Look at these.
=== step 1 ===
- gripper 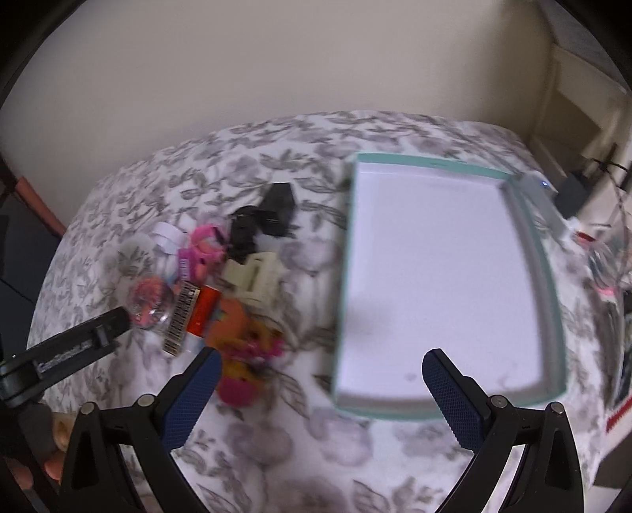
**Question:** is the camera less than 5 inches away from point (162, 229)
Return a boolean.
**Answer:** False

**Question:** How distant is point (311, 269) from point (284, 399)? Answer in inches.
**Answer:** Roughly 5.1 inches in a straight line.

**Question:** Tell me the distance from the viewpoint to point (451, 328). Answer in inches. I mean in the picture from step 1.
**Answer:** Roughly 7.7 inches.

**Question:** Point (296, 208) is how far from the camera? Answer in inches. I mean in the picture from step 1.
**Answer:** Roughly 11.5 inches from the viewpoint.

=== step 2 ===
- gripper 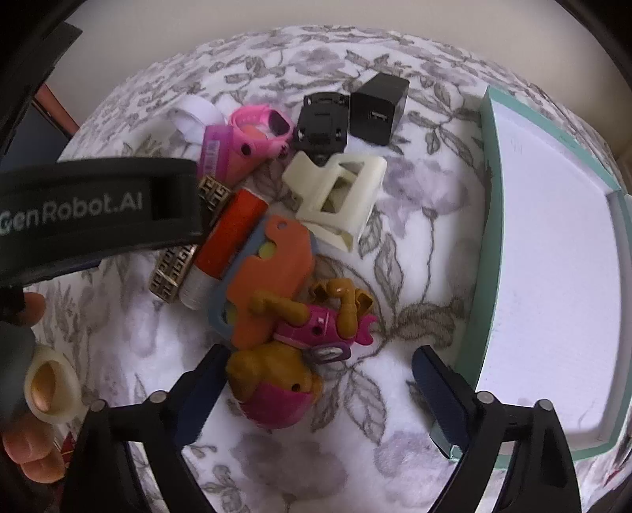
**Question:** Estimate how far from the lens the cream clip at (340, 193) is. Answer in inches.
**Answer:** The camera is 4.9 inches from the cream clip at (340, 193).

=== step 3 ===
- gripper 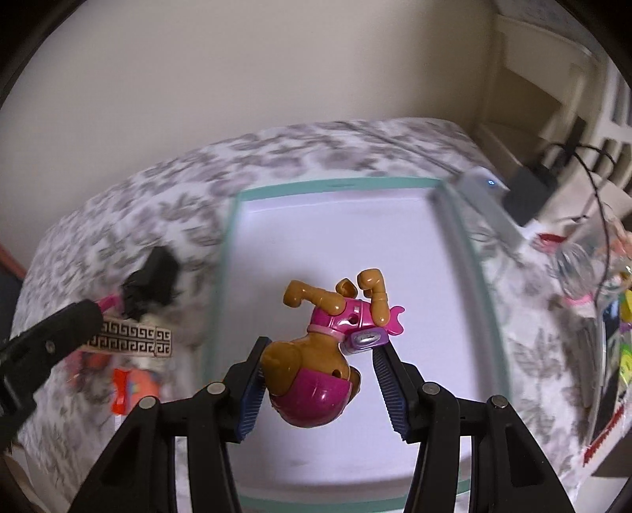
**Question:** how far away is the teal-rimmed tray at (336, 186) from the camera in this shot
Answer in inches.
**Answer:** I'd estimate 9.6 inches.

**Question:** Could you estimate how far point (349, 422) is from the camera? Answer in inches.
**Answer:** 6.2 inches from the camera.

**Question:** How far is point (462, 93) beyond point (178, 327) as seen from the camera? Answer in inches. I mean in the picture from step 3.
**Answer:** By about 4.2 inches.

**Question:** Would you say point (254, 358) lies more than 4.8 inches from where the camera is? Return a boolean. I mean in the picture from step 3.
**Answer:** False

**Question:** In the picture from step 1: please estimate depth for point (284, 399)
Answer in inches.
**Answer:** About 7.6 inches from the camera.

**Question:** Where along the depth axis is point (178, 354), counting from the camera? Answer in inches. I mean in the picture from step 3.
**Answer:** 7.7 inches from the camera.

